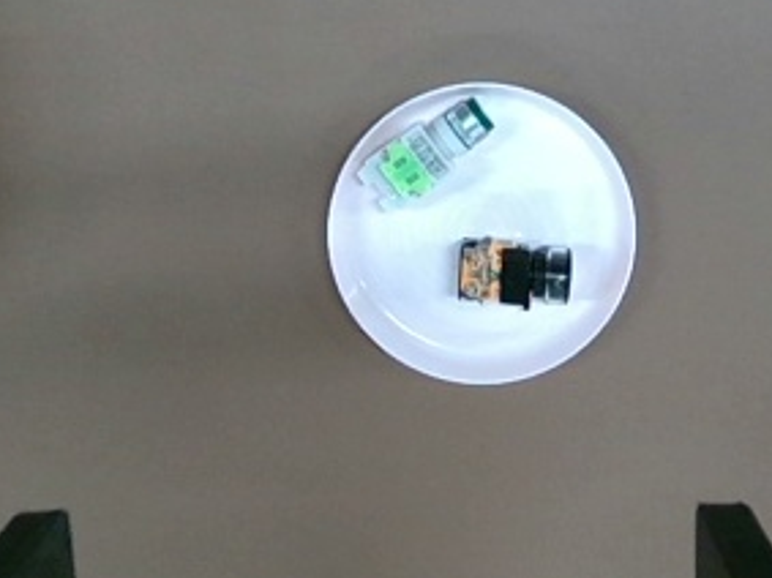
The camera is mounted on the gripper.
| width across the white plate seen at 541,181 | 0.184 m |
